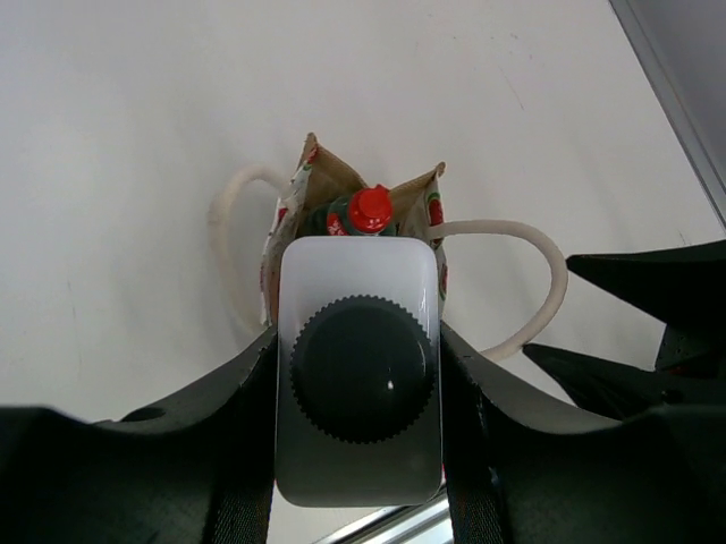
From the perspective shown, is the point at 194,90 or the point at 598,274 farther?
the point at 194,90

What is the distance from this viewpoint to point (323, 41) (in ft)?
1.726

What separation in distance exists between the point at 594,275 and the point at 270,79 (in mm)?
402

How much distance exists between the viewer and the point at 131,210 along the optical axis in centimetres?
44.6

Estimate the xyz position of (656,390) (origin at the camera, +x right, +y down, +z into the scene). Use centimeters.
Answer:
(14.5, 5.8, 22.0)

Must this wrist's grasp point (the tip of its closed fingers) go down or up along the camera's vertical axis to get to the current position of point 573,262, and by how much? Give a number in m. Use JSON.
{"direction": "up", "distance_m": 0.027}

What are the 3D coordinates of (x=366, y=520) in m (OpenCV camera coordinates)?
(0.000, 0.245, 0.439)

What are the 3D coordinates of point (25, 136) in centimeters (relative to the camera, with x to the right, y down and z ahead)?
(-34.1, -13.9, 43.8)

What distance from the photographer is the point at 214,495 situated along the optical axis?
0.219 feet

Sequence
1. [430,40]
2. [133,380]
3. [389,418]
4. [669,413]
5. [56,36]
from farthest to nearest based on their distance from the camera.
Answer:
[430,40], [56,36], [133,380], [389,418], [669,413]

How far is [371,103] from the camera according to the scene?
0.524 m

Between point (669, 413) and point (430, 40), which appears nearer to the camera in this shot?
point (669, 413)

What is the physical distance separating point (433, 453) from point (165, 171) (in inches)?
17.45

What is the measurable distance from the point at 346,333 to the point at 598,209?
0.559m

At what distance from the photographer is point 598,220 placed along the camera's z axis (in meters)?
0.559

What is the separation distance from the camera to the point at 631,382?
0.230 metres

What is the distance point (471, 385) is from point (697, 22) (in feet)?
2.637

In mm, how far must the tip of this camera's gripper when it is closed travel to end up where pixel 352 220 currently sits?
162

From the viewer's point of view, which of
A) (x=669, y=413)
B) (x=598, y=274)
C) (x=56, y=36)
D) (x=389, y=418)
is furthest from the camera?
(x=56, y=36)

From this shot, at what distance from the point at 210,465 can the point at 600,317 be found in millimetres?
561

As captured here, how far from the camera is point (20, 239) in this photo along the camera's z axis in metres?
0.421

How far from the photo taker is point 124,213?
17.50 inches

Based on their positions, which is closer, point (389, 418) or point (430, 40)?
point (389, 418)

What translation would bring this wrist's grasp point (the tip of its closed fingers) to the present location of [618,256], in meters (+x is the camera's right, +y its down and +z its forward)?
(0.165, -0.030, 0.135)

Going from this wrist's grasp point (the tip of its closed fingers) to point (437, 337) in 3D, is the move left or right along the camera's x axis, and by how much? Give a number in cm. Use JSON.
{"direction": "right", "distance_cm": 2.1}

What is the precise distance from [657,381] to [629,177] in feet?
1.474

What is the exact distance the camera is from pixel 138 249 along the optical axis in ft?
1.447
